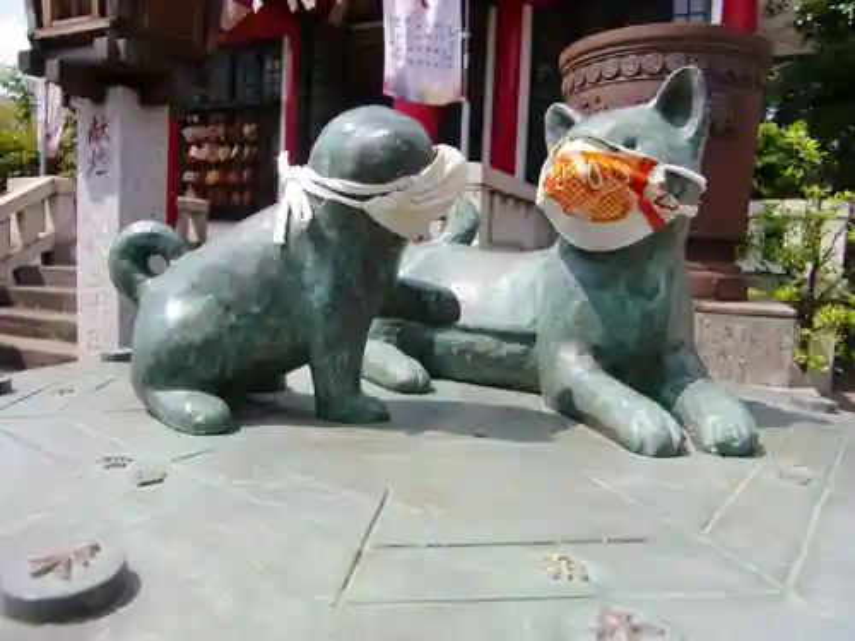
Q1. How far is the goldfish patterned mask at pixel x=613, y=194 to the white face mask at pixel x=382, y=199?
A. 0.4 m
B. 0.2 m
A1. B. 0.2 m

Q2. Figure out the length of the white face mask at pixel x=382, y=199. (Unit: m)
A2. 0.2 m

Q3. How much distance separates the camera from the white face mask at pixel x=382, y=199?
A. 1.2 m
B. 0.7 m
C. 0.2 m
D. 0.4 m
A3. A. 1.2 m

